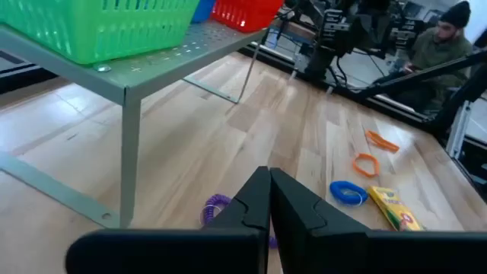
For a straight-on approach to the green basket seen at x=97, y=30, shift the end effector 3.3 inches to the left and 2.5 inches up.
Ignoring sideways offset, the green basket seen at x=97, y=30 is ahead of the fingertips along the tool axis by 1.4 inches.
The purple coil seen at x=218, y=200 lies ahead of the gripper tips, along the gripper axis, by 4.9 inches.
